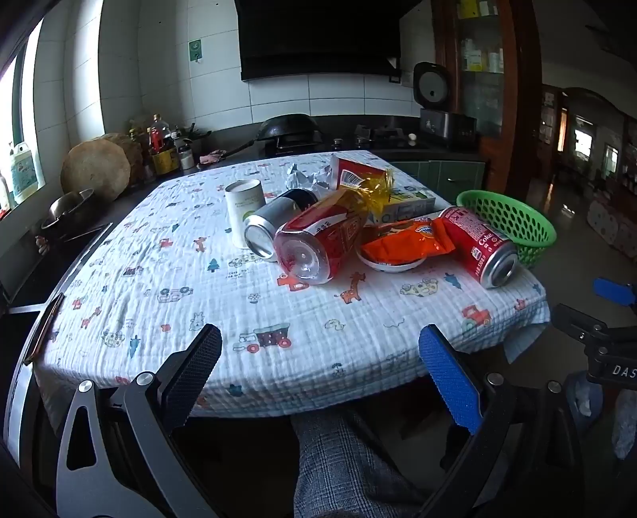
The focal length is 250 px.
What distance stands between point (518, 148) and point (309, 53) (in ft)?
3.813

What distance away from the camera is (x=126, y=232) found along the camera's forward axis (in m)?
0.432

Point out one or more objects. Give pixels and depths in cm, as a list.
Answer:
- upright white paper cup [243, 211]: 31.1 cm
- silver can [267, 227]: 27.0 cm
- red label [319, 243]: 22.8 cm

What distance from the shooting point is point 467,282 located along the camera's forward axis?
0.835ft

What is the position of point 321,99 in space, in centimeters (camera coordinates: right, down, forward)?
(0.2, -87.5, 116.4)

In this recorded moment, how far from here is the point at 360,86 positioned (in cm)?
114.8

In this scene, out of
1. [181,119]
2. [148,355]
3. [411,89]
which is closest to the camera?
[148,355]

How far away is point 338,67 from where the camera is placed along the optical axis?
3.359ft

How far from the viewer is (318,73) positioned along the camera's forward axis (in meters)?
1.041

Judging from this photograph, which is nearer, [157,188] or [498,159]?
[157,188]

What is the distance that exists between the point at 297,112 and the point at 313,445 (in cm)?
140.5

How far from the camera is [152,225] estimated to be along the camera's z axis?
1.448 ft

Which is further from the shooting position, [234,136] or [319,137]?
[234,136]

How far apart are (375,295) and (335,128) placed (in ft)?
4.147

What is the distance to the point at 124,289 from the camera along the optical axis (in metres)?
0.274

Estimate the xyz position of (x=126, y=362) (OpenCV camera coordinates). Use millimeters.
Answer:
(-205, 111, 180)

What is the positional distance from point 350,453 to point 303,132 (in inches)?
43.52

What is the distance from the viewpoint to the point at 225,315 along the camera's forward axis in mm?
239
